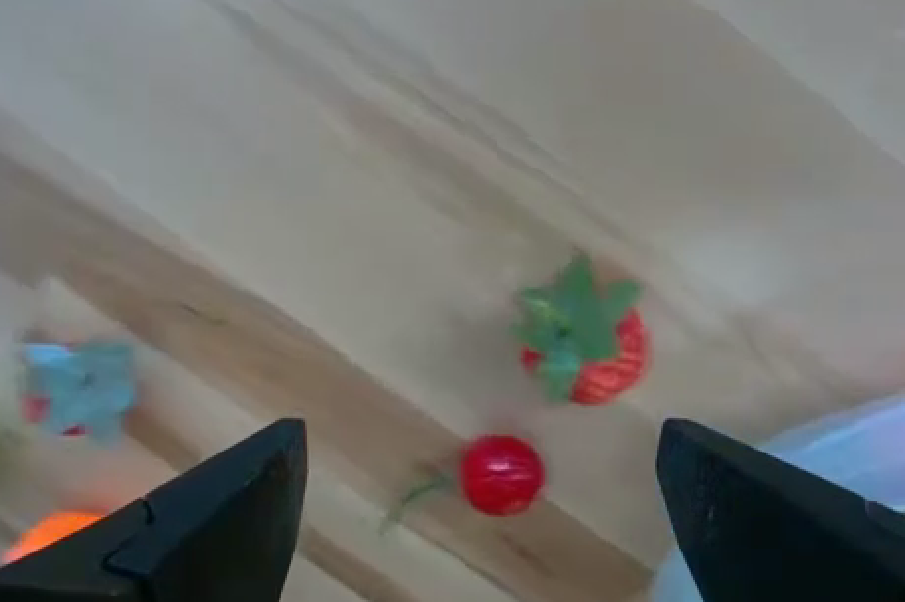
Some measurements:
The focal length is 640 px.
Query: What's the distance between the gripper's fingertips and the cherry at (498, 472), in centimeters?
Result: Distance is 8.6 centimeters.
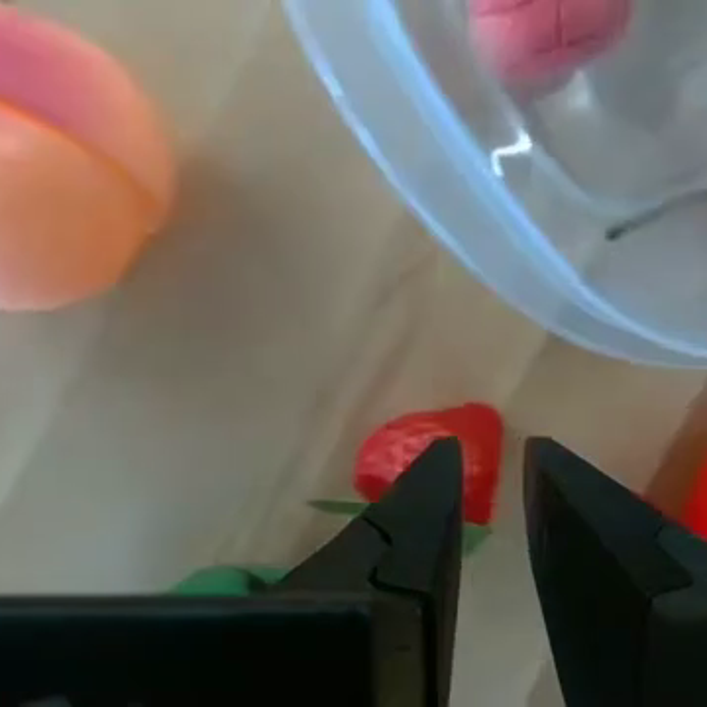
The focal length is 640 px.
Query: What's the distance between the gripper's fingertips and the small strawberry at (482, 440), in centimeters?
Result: Distance is 2.8 centimeters.
